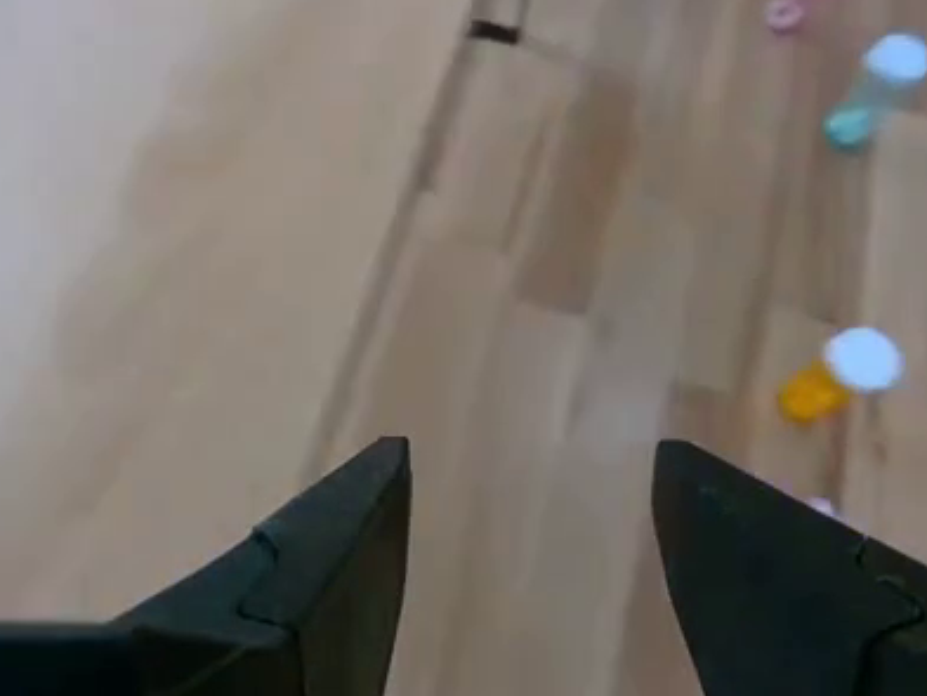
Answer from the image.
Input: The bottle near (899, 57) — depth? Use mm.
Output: 364 mm
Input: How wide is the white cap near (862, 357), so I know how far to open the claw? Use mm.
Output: 30 mm
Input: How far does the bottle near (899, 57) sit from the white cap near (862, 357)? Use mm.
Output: 161 mm
